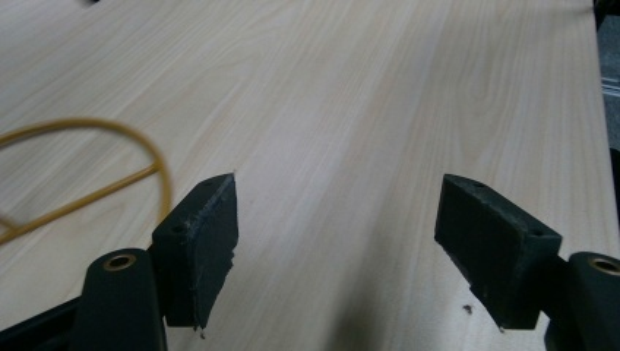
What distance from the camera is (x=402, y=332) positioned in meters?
0.13

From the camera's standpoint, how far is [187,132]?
7.95 inches

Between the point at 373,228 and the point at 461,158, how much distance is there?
0.07m

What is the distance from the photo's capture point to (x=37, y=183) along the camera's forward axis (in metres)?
0.18

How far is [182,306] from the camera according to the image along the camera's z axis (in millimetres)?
73

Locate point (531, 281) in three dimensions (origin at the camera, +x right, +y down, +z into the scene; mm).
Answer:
(50, 24, 71)

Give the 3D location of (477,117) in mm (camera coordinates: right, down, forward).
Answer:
(104, -36, 196)

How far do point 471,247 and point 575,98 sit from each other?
0.596ft

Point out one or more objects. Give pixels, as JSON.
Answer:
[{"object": "yellow wire ring", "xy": [132, 146]}]

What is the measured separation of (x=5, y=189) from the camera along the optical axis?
18.4cm

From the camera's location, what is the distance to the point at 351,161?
0.18 metres

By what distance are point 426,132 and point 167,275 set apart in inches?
6.51

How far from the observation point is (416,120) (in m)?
0.20

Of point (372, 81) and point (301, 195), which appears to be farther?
point (372, 81)

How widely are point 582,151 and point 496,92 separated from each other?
59 mm

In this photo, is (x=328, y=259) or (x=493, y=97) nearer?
(x=328, y=259)

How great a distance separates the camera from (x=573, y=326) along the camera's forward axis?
61mm

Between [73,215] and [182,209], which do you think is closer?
[182,209]
